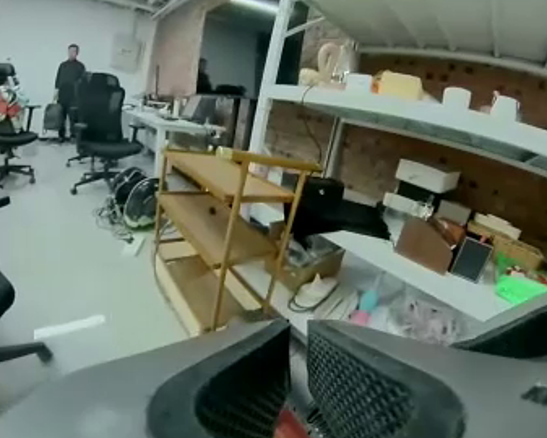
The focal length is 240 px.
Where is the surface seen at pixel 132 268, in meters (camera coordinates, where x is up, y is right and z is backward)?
(-0.281, -0.790, -1.291)

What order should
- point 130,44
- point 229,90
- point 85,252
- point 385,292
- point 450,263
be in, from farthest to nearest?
point 130,44
point 229,90
point 85,252
point 385,292
point 450,263

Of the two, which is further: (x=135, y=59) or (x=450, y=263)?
(x=135, y=59)

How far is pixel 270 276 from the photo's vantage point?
3.898ft

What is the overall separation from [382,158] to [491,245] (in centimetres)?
84.8

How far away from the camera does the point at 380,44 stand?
1036 millimetres

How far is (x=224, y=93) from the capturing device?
5.123 ft

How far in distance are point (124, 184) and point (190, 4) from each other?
9.809 ft

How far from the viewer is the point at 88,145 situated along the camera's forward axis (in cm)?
187.0

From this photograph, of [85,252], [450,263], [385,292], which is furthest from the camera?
[85,252]

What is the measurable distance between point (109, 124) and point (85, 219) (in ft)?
3.57

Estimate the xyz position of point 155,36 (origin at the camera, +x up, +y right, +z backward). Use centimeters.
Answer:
(338.0, -231.5, -375.8)

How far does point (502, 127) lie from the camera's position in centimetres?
38.6

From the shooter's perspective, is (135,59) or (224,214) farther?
(135,59)

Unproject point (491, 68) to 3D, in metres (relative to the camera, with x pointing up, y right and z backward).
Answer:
(0.682, 0.981, -0.752)

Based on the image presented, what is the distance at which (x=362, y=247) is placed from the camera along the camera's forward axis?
0.71 meters

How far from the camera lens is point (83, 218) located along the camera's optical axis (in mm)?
1643

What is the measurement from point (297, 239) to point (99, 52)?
4869mm

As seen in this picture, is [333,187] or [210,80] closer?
[333,187]

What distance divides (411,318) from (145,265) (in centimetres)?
139.2

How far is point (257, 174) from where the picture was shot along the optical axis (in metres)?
1.02

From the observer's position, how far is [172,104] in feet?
9.17

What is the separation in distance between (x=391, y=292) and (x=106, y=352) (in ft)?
4.10
